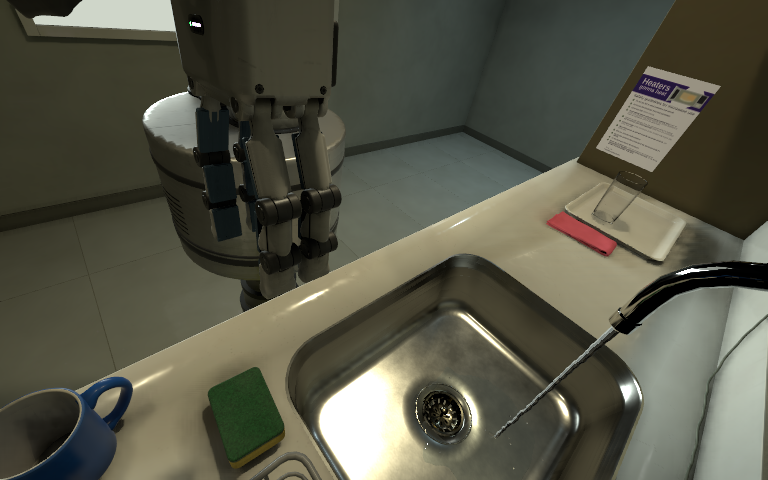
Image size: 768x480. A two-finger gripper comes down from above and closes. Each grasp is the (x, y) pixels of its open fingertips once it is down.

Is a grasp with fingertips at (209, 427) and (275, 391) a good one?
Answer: Yes

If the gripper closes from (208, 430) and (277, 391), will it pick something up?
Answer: Yes

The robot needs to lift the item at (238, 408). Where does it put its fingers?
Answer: [[210, 437], [280, 398]]

